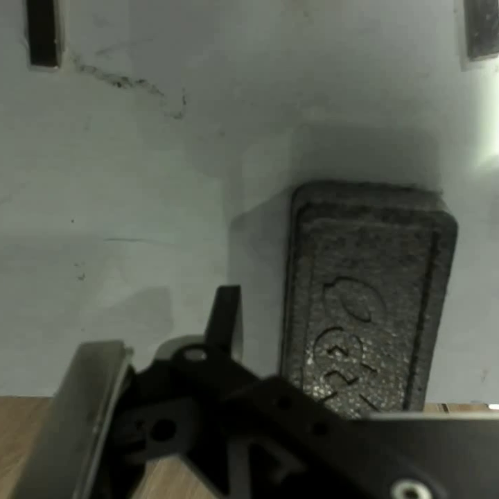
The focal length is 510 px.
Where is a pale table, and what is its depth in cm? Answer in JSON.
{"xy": [21, 208], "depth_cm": 19.0}
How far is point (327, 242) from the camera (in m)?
0.148
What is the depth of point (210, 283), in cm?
19.2
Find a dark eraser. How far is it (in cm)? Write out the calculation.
Pixel: (371, 269)
Edges: (284, 292), (442, 307)
Apparent span = sqrt((442 - 284)**2 + (307 - 292)**2) = 159 px
Actual span ~ 4.8 cm
Distance = focal length * actual span / apparent span = 510 * 4.8 / 159 = 15.4 cm
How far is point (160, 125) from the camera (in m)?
0.176
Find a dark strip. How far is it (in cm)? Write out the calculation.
Pixel: (44, 33)
Edges: (26, 35), (60, 33)
Apparent span = sqrt((60 - 26)**2 + (35 - 33)**2) = 34 px
Actual span ~ 1.2 cm
Distance = focal length * actual span / apparent span = 510 * 1.2 / 34 = 18.0 cm
